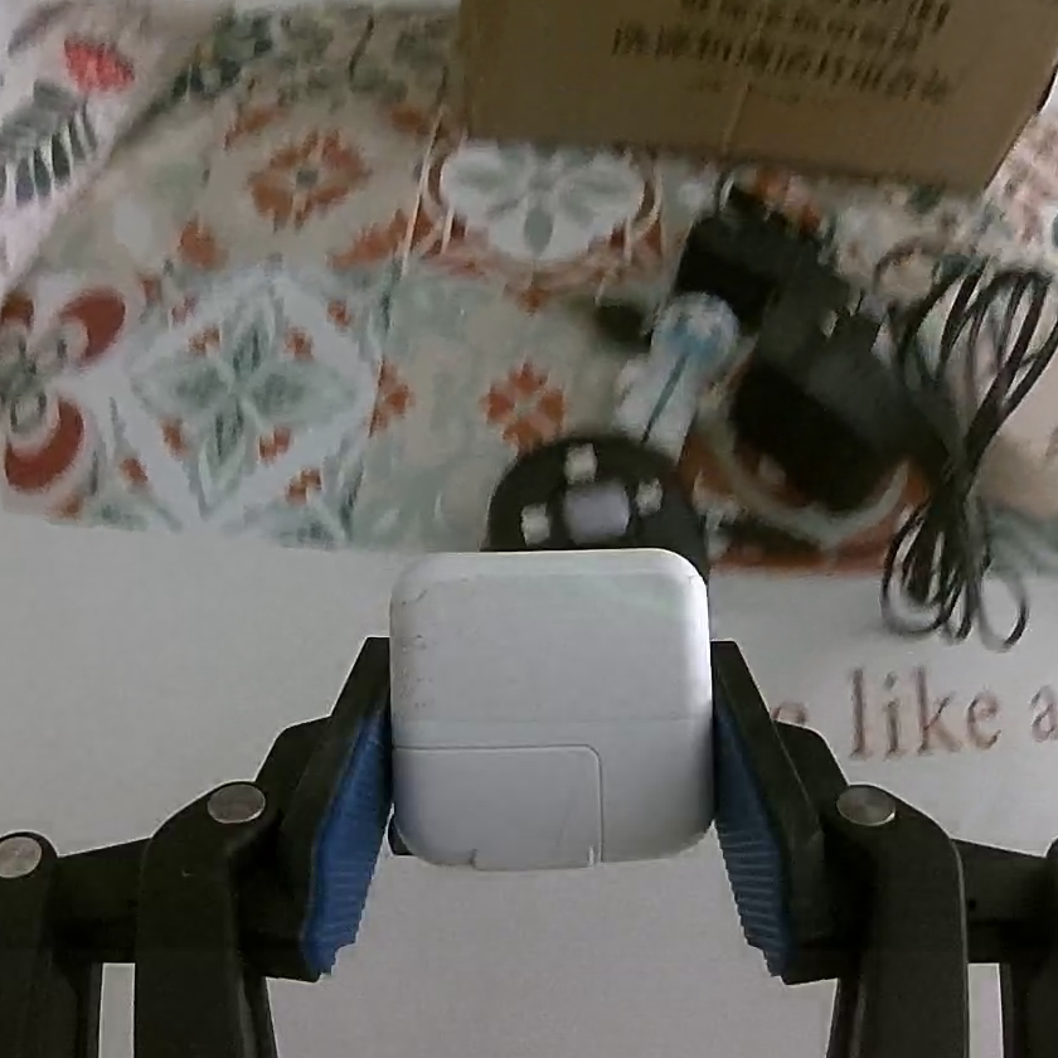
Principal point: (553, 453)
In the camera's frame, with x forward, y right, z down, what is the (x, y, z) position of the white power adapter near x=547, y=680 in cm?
(9.5, 0.0, 2.7)

